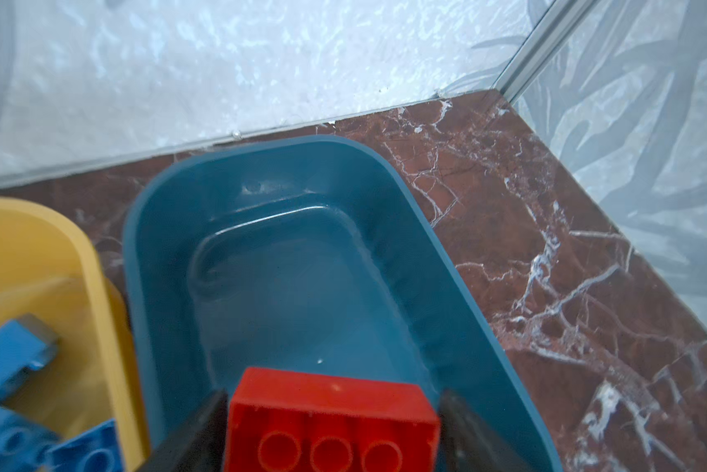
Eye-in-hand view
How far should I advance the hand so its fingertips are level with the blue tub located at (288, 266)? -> about 12.2 centimeters
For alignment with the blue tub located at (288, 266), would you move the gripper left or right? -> left
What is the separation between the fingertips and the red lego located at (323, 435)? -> about 2.2 centimeters
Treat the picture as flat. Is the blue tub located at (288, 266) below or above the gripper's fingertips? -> above
